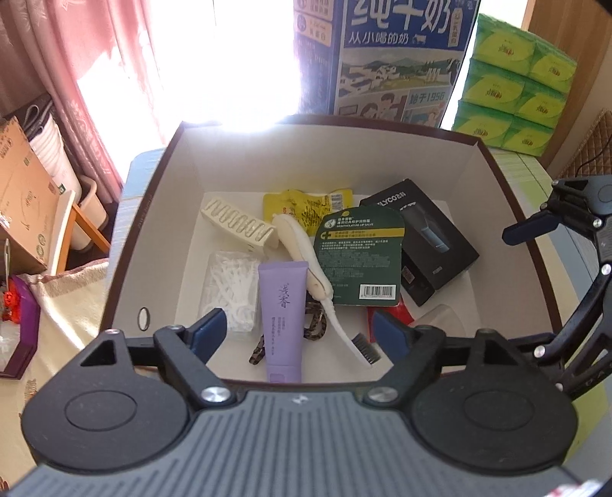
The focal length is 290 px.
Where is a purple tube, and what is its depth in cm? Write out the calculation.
Pixel: (281, 280)
Edges: (262, 322), (303, 322)
Span in the image = 303 - 262 = 41 px
Actual span ≈ 3.4 cm
Depth = focal length * actual span / span in the image = 290 * 3.4 / 41 = 24.0 cm
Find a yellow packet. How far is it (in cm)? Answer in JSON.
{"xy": [309, 209], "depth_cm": 32.5}
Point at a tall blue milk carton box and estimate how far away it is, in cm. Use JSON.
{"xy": [377, 59], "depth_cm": 24.6}
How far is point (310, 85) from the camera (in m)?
0.288
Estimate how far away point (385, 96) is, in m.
0.294
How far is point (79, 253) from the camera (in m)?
1.086
